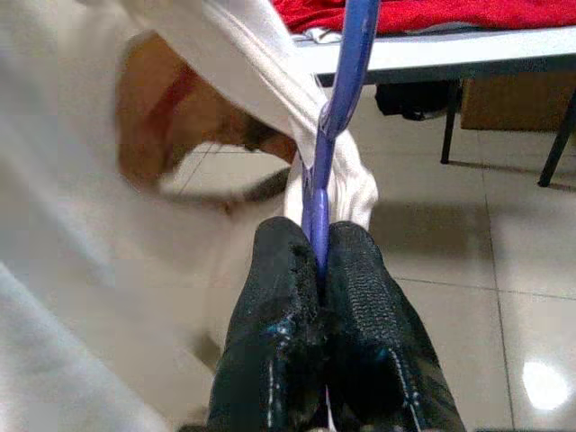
What is the distance between the camera and the spot at pixel (528, 31) in centimetres?
36.3 cm.
Give me the range from the camera to the spot at pixel (367, 27). Measure in centimetres.
6.4 cm.
Depth estimate for the spot at pixel (310, 13), please. Measure in centimetres.
47.0 cm.
camera to the spot at pixel (534, 29) distance pls
Measure in centimetres.
36.7 cm.
Measure the spot at pixel (367, 27) to the spot at pixel (292, 300), straight line. Measure in centimetres.
5.0 cm.
Which is closer: the spot at pixel (501, 251), the spot at pixel (355, 102)?
The spot at pixel (355, 102).
how far away is the spot at pixel (292, 300) from the camera in this shot
Measure in centimetres.
6.1 cm.
